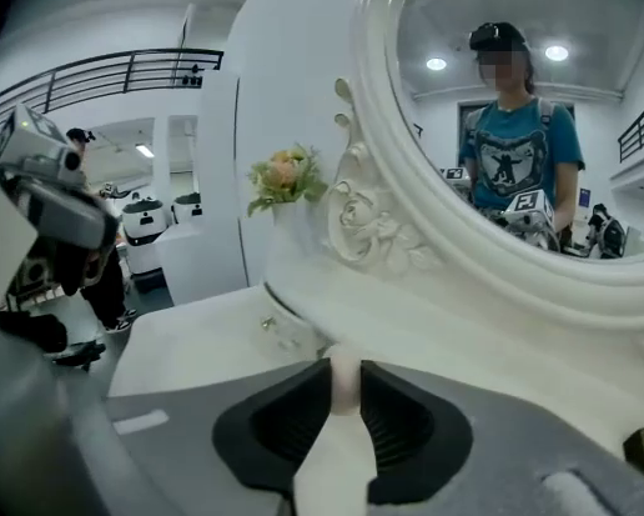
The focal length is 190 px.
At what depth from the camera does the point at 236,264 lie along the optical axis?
1.411m

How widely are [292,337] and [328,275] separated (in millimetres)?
116

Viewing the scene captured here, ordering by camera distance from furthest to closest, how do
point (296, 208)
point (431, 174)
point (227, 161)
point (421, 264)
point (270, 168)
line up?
1. point (227, 161)
2. point (296, 208)
3. point (270, 168)
4. point (421, 264)
5. point (431, 174)

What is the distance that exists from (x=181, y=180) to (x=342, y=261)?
382.3cm

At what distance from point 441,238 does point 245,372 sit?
295 mm

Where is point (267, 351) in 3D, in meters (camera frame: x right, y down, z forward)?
(-0.085, 0.140, 0.262)

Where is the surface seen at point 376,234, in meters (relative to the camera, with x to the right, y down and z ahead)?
(0.078, -0.035, 0.263)

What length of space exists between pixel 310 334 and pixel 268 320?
0.294 feet

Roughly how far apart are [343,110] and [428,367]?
35.6cm

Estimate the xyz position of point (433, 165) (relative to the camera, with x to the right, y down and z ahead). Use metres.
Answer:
(0.132, -0.115, 0.194)

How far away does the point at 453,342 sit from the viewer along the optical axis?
0.142 m

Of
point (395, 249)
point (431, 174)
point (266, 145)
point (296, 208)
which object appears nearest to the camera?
point (431, 174)

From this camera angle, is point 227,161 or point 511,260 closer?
point 511,260

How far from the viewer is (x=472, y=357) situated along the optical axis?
0.121 meters

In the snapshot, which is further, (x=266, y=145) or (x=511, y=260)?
(x=266, y=145)

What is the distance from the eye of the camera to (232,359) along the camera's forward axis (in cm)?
24.5

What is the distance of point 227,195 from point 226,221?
0.600 feet

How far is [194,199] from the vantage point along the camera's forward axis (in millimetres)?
2192

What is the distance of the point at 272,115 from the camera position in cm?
58.3

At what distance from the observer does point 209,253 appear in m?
1.278

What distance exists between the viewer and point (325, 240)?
1.249 ft

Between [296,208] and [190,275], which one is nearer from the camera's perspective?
[296,208]

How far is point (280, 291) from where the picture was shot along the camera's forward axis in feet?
0.863
